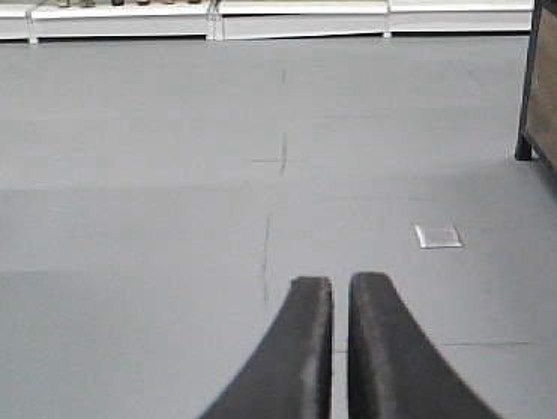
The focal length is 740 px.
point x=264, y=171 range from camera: 2.4 m
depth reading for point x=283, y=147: 2.6 m
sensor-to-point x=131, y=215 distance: 2.2 m
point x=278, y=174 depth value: 2.4 m
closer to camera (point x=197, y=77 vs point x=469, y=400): point x=469, y=400
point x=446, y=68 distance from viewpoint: 3.4 m
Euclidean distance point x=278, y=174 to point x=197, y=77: 1.1 m
